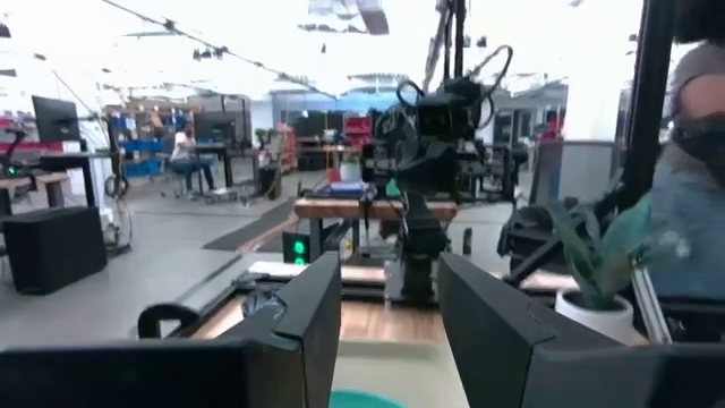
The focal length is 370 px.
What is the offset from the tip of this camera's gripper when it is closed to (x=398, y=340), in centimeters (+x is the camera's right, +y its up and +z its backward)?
(3.9, -17.9, -43.5)

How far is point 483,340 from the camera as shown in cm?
7.5

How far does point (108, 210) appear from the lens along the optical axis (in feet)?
12.198

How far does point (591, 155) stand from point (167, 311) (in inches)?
94.43

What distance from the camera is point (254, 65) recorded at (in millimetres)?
5192

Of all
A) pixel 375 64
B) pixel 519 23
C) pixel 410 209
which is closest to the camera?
pixel 410 209

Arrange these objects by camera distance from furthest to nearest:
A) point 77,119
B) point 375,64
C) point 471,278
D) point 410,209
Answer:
1. point 375,64
2. point 77,119
3. point 410,209
4. point 471,278

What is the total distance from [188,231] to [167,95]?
2.301 meters

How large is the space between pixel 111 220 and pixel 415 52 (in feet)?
13.675

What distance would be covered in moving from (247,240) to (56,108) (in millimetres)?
2142

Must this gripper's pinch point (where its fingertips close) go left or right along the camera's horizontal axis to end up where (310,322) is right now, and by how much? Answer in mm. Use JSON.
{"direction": "left", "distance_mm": 20}

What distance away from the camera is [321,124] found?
5.297 meters

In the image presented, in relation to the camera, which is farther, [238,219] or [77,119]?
[238,219]

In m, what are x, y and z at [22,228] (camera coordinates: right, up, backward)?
(-2.496, -0.155, -2.641)

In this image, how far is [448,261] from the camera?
0.098 m

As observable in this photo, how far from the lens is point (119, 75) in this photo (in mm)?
4950

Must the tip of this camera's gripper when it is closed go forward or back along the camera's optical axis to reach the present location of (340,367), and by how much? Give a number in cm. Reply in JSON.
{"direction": "forward", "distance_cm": 40.0}

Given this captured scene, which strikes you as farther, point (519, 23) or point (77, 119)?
point (519, 23)

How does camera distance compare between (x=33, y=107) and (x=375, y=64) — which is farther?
(x=375, y=64)

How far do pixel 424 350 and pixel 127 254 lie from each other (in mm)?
3853

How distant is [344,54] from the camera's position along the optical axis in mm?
5074

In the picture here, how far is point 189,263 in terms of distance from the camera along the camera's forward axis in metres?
3.279

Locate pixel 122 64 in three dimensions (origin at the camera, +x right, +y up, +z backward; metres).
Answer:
(-3.297, 1.945, -4.937)

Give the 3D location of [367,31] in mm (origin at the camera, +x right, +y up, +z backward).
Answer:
(31, 2323, -4829)

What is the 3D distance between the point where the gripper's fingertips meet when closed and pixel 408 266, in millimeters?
598

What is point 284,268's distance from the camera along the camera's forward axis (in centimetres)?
85.4

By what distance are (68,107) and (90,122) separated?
0.226 m
